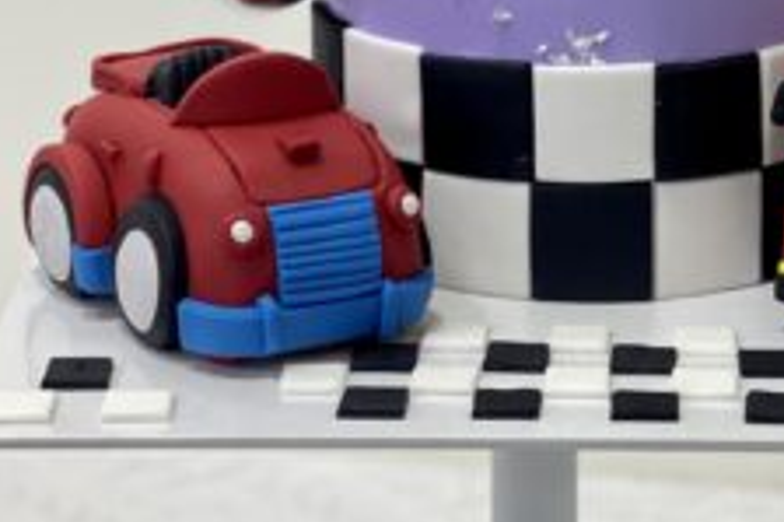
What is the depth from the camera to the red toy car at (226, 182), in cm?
92.8
